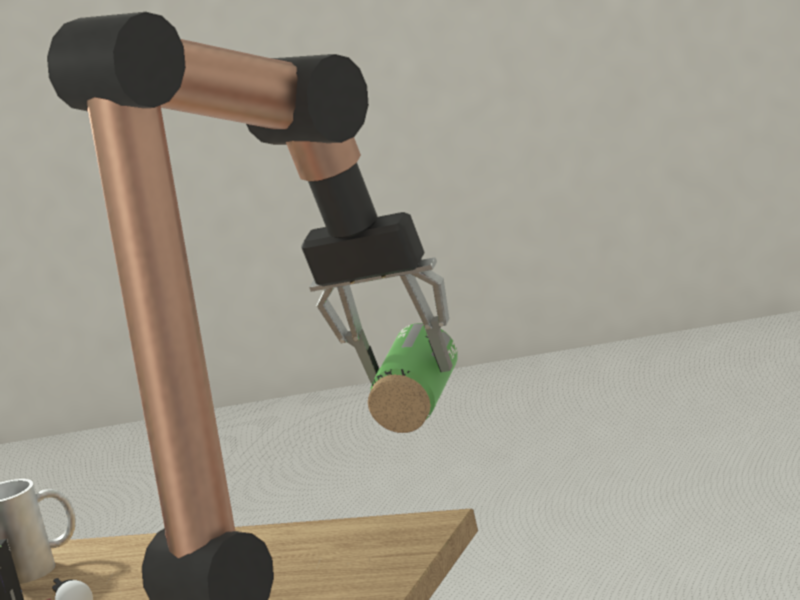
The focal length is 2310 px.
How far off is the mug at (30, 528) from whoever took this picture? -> It's roughly 2.60 meters from the lens.
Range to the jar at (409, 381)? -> That's 2.26 meters.
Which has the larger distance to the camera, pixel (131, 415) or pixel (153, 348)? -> The more distant is pixel (131, 415).
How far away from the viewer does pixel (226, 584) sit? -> 2.07 meters, roughly.
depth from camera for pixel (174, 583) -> I'd say 2.09 meters.
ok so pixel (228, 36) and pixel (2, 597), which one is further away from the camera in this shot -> Probably pixel (228, 36).
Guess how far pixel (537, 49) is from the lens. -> Roughly 5.72 meters.
